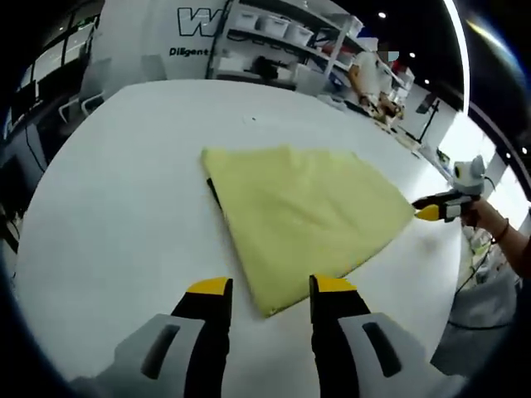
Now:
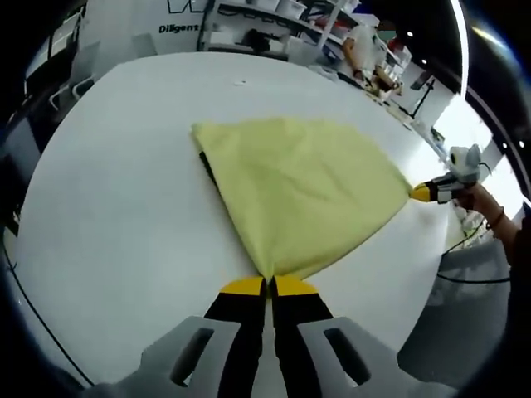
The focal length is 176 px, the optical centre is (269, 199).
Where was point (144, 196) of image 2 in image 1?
[140, 267]
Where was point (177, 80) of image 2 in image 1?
[181, 111]
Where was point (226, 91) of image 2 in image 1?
[234, 129]
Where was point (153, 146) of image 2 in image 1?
[149, 200]
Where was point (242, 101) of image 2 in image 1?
[251, 142]
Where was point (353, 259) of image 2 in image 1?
hidden
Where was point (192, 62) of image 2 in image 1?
[201, 89]
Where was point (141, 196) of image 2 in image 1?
[137, 267]
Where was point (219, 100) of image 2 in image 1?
[225, 141]
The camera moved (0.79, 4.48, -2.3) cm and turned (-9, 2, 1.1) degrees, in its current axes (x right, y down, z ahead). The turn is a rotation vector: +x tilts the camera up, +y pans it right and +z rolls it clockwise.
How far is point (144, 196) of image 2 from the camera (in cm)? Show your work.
In image 1: (140, 267)
Lens distortion: too large to triangulate
Estimated depth ~ 13.8 cm
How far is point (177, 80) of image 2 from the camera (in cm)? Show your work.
In image 1: (181, 111)
Lens distortion: too large to triangulate
Estimated depth ~ 31.4 cm
